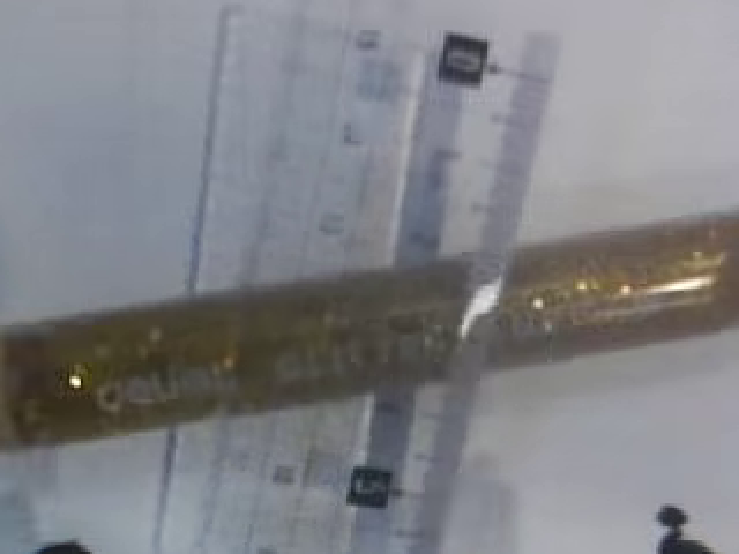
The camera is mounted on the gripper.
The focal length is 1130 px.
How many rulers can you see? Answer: One.
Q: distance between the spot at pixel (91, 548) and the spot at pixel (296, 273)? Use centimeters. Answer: 4.3
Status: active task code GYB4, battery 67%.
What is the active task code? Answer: GYB4.
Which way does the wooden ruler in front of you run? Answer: The ruler isn't wooden; it is clear plastic, and it runs roughly up and down the view.
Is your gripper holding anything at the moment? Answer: No, I can't see my gripper holding or touching anything in this view.
